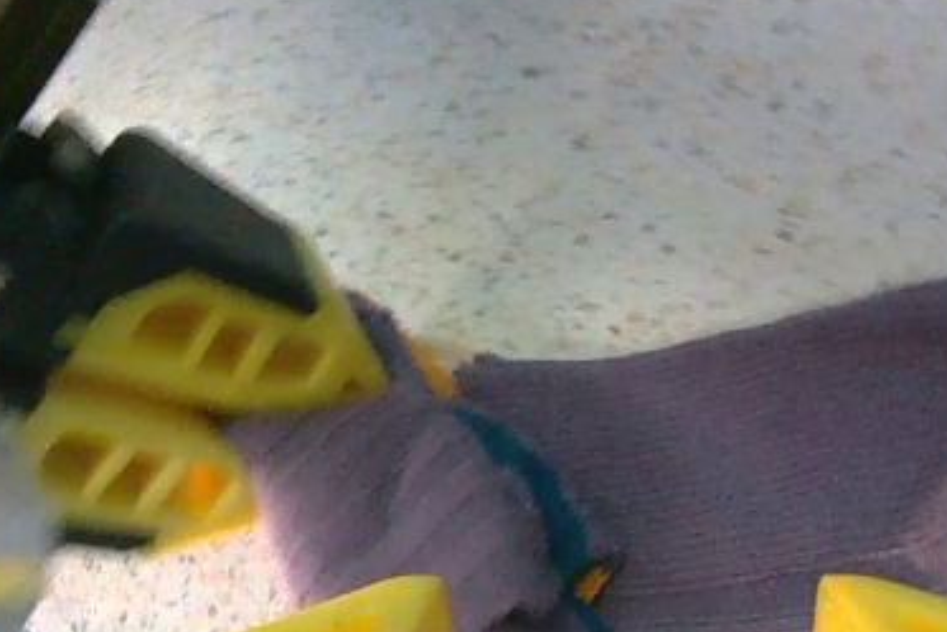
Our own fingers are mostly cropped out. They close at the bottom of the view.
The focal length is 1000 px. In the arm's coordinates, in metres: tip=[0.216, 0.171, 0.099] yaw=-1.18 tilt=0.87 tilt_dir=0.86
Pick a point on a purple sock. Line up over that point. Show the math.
Purple sock: at (795, 468)
Going straight down, the gripper lands at: (883, 594)
Offset right in the image ~ -0.013 m
Offset up in the image ~ 0.021 m
Image right, in the arm's axes = (cos(yaw), sin(yaw)) = (cos(-1.18), sin(-1.18)) = (0.381, -0.925)
Image up, in the arm's axes = (-sin(yaw), cos(yaw)) = (0.925, 0.381)
Move = offset right * image right + offset up * image up = -0.013 * (0.381, -0.925) + 0.021 * (0.925, 0.381) = (0.014, 0.020) m
Target = tip + move = (0.216, 0.171) + (0.014, 0.020) = (0.230, 0.191) m
Distance to move = sqrt(0.014**2 + 0.020**2) = 0.024 m
Lined up already (within 0.02 m)? 0.024 >= 0.02, so no
